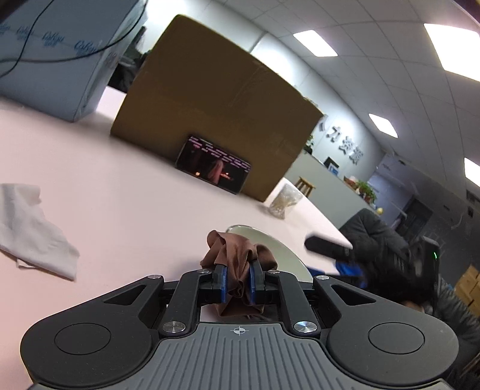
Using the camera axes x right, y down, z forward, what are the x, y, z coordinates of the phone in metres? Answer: (-0.082, -0.099, 0.452)
